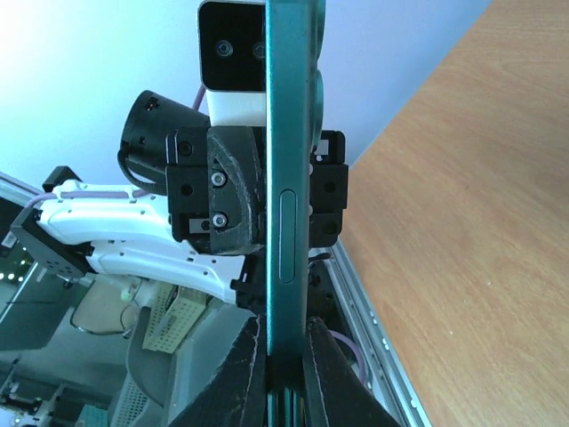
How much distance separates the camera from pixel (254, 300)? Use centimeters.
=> 43.4 cm, roughly.
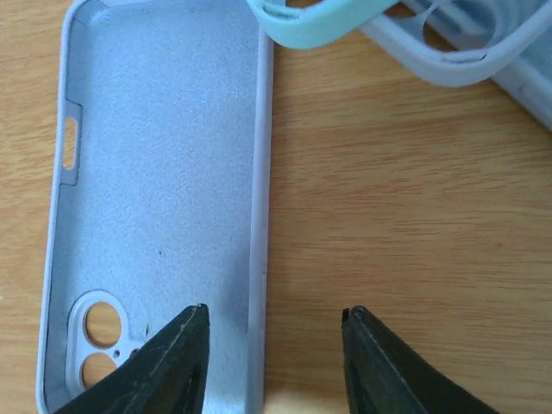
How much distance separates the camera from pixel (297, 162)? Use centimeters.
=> 10.8 cm, roughly.
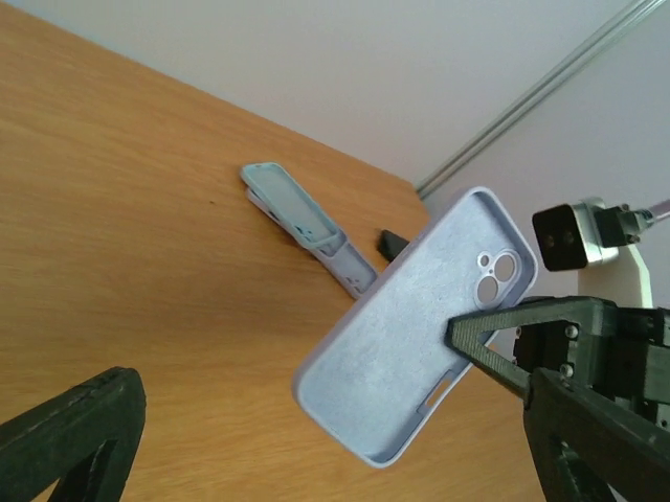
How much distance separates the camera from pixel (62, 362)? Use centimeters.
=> 30.1 cm, roughly.
